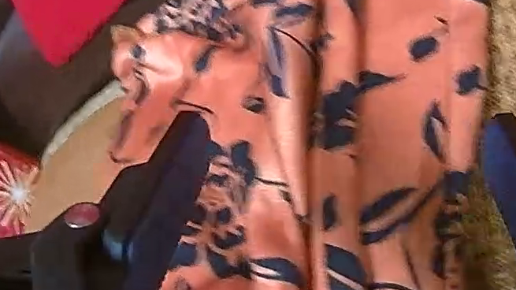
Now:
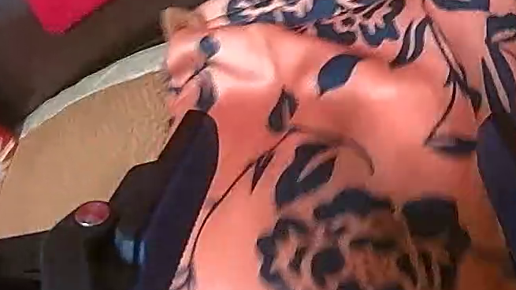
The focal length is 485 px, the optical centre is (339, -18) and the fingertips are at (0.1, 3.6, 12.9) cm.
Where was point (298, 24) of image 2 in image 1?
[198, 29]
